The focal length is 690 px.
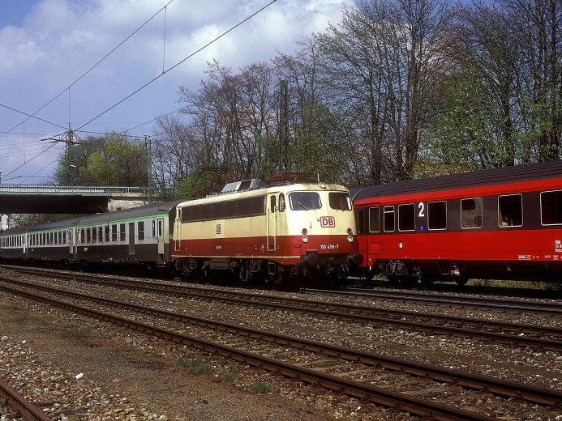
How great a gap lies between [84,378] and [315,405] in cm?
341

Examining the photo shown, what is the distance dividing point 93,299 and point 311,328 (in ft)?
28.9

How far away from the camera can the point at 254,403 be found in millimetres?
7909

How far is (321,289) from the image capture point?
22.5 metres

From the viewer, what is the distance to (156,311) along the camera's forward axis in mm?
16051

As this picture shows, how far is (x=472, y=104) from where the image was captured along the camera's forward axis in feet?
98.2

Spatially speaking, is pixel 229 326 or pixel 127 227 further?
pixel 127 227

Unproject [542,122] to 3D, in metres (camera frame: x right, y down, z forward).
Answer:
(10.33, -3.48, 27.45)

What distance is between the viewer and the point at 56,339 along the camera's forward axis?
513 inches

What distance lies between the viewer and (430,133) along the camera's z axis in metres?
31.2

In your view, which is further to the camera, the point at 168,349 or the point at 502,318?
the point at 502,318

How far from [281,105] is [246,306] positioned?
16.6 metres

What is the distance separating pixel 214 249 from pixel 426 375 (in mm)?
16719

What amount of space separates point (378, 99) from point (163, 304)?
23.0 meters

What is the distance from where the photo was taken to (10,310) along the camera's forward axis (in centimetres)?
1878

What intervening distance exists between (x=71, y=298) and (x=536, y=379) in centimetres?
1636

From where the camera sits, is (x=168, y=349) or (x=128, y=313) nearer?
(x=168, y=349)

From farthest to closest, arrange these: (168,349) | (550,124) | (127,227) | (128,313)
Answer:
(127,227), (550,124), (128,313), (168,349)

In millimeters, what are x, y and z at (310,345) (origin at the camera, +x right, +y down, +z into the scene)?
(456, 2110, 10830)

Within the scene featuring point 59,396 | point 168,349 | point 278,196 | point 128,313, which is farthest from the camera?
point 278,196

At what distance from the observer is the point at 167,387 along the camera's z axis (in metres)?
8.80

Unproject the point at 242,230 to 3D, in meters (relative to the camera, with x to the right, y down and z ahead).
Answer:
(-1.29, 0.66, 22.92)

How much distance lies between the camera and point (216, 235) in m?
24.7
